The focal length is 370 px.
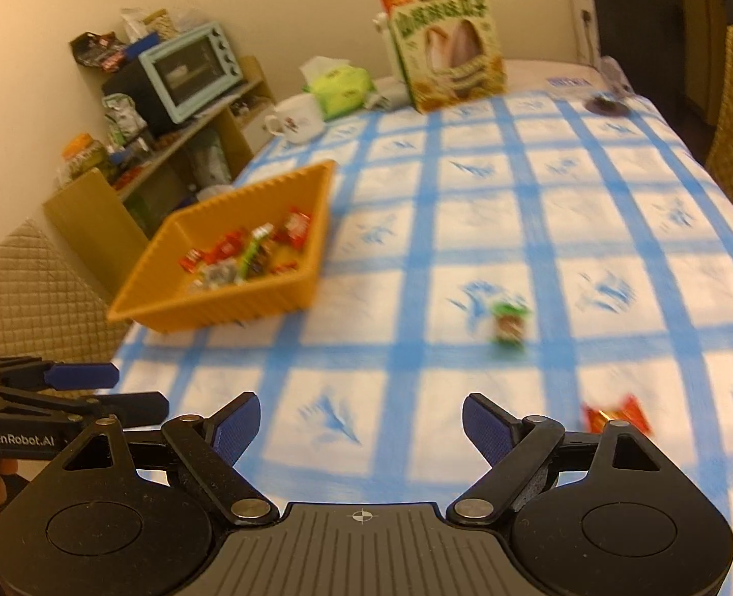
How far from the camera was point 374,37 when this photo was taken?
3.813ft

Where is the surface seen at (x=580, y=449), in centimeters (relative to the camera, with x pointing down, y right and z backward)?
(3.6, 5.1, -7.5)

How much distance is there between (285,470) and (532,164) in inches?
17.80

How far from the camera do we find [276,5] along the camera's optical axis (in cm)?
110.0

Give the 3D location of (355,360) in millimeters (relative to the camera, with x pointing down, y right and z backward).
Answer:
(52, -9, -319)

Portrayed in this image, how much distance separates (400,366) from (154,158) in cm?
102.0

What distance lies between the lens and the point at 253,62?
130.3 centimetres

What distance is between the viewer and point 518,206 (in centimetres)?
39.2

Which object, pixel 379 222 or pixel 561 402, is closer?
pixel 561 402

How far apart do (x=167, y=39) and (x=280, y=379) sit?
1.344m

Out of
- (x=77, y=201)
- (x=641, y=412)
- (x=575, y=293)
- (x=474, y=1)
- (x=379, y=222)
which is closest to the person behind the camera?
(x=641, y=412)

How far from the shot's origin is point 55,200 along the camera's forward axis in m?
0.829

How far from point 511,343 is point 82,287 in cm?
109.2

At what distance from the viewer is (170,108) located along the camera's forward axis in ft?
3.385

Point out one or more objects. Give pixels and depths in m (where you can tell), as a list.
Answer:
- green-wrapped candy (509, 322): 0.284 m
- orange tray (241, 306): 0.370 m
- red-wrapped candy (616, 413)

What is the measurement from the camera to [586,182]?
1.281 ft

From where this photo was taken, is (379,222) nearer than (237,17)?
Yes

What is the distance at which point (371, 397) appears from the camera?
0.953ft
